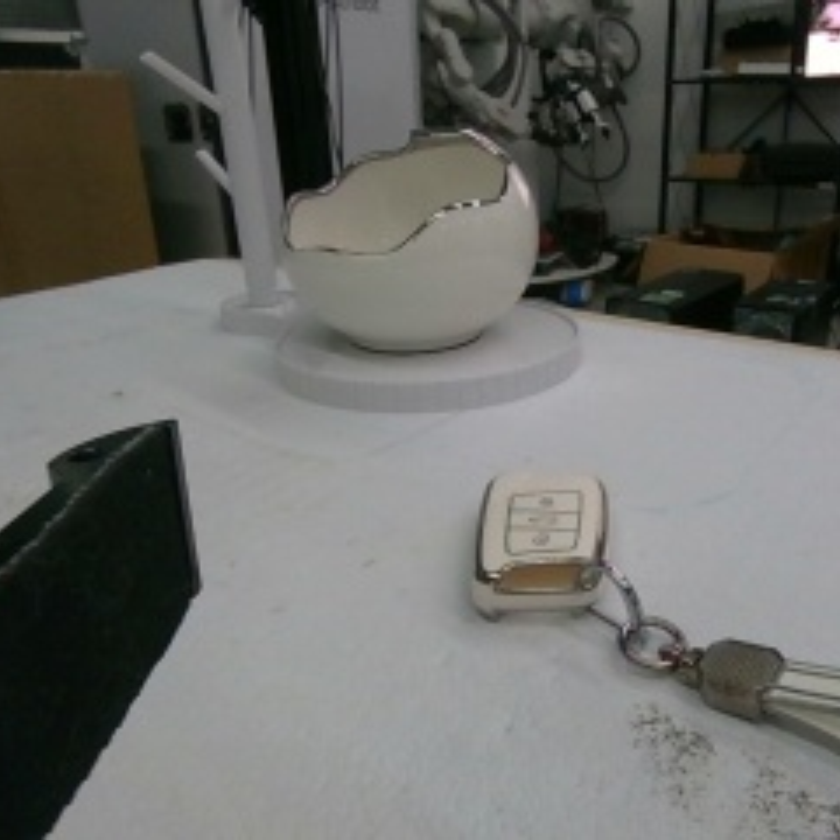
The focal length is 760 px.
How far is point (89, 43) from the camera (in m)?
2.125
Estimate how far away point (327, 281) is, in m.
0.366
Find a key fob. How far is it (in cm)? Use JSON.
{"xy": [540, 530], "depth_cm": 22.4}
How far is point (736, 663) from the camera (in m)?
0.177
